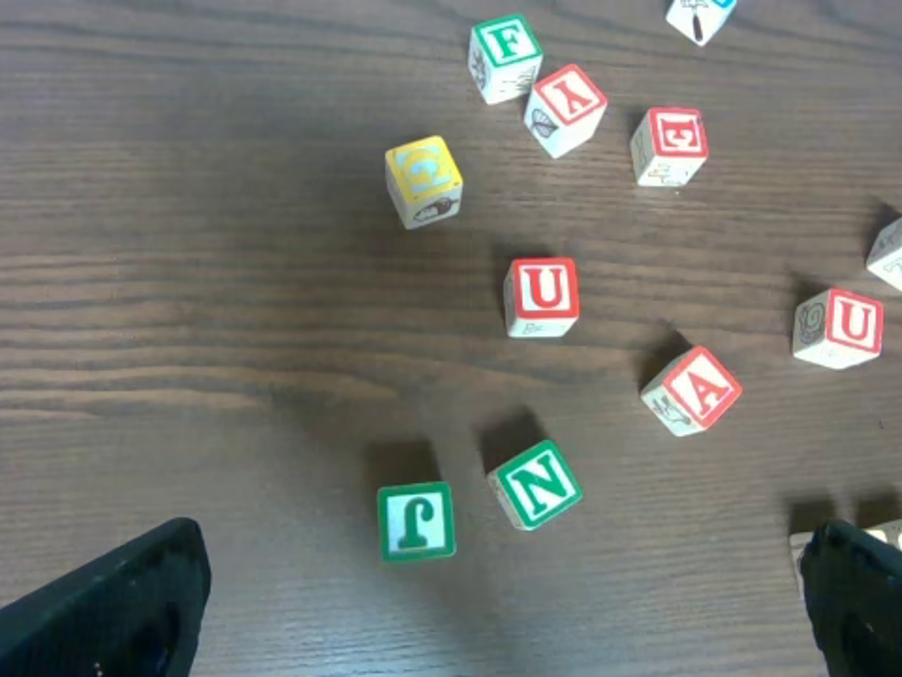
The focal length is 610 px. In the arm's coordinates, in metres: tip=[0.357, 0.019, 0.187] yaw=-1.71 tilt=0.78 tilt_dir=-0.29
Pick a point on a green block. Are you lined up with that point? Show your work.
Green block: pixel (414, 504)
Going straight down, the gripper lands at: (438, 545)
Offset right in the picture ≈ -0.010 m
Offset up in the picture ≈ 0.016 m
Picture right, in the arm's axes = (cos(yaw), sin(yaw)) = (cos(-1.71), sin(-1.71)) = (-0.139, -0.990)
Picture up, in the arm's axes = (-sin(yaw), cos(yaw)) = (0.990, -0.139)
Move = offset right × picture right + offset up × picture up = -0.010 × (-0.139, -0.990) + 0.016 × (0.990, -0.139) = (0.017, 0.008) m
Goal = tip + move = (0.357, 0.019) + (0.017, 0.008) = (0.374, 0.027) m
Length of the move = √(0.017² + 0.008²) = 0.019 m
Lined up (within 0.02 m)? 0.019 < 0.02, so yes
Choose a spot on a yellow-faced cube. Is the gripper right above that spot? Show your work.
Yellow-faced cube: pixel (423, 170)
Going straight down, the gripper lands at: (438, 545)
Offset right in the picture ≈ -0.015 m
Offset up in the picture ≈ 0.172 m
Picture right, in the arm's axes = (cos(yaw), sin(yaw)) = (cos(-1.71), sin(-1.71)) = (-0.139, -0.990)
Picture up, in the arm's axes = (-sin(yaw), cos(yaw)) = (0.990, -0.139)
Move = offset right × picture right + offset up × picture up = -0.015 × (-0.139, -0.990) + 0.172 × (0.990, -0.139) = (0.172, -0.009) m
Goal = tip + move = (0.357, 0.019) + (0.172, -0.009) = (0.529, 0.010) m
Length of the move = √(0.172² + (-0.009)²) = 0.172 m
Lined up (within 0.02 m)? 0.172 ≥ 0.02, so no
